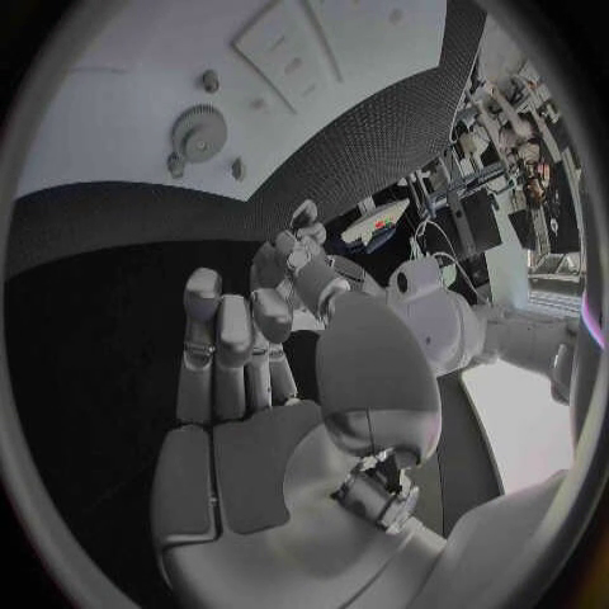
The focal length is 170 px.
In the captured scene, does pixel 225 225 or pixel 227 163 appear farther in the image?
pixel 225 225

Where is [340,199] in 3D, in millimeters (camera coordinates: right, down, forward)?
(131, -270, 503)

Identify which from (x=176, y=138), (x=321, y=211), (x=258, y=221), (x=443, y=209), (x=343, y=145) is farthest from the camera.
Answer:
(x=443, y=209)

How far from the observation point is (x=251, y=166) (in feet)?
0.749

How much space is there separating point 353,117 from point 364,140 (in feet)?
0.250

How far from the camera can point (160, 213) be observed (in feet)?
0.672

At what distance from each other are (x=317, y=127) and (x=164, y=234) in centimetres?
30.6

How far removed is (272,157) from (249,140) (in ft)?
0.185

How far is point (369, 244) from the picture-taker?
1.687 meters

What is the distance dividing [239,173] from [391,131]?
0.989 feet

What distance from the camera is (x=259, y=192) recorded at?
306 millimetres

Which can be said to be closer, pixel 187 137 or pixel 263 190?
pixel 187 137

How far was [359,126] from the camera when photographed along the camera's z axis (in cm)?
22.2

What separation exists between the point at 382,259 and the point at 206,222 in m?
2.907

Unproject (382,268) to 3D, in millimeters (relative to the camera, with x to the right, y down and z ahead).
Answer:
(1403, -489, 2678)

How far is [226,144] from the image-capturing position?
16.7 cm

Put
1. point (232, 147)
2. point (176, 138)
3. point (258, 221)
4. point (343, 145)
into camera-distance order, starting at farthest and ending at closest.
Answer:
point (258, 221)
point (343, 145)
point (232, 147)
point (176, 138)

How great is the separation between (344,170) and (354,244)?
1.744m

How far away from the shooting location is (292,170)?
0.287 m

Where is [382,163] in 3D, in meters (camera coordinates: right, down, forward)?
(0.216, -0.296, 0.357)

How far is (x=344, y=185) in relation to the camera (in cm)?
42.3

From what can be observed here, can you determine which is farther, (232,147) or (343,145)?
(343,145)

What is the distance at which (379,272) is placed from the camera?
8.837ft
